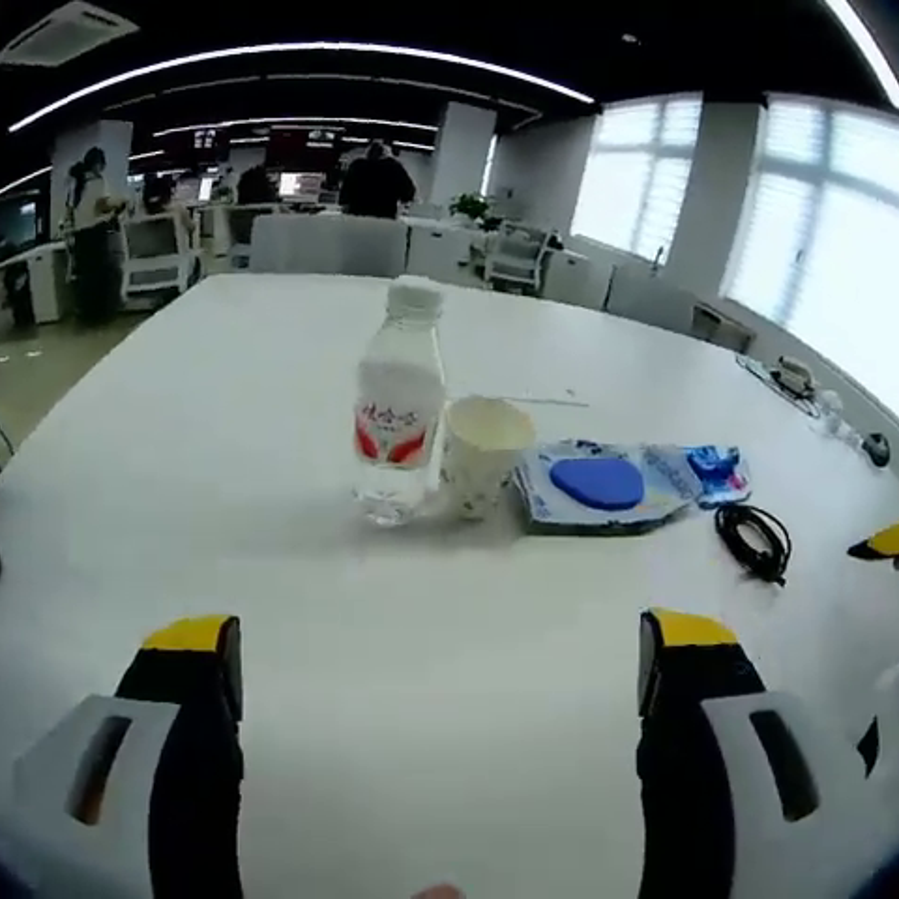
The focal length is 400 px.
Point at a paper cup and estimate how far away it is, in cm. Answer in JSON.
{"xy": [482, 450], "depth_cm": 27.5}
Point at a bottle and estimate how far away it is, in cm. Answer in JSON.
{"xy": [397, 409], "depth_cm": 23.5}
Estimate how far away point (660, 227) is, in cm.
269.3
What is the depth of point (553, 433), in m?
0.449
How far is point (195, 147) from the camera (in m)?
2.112
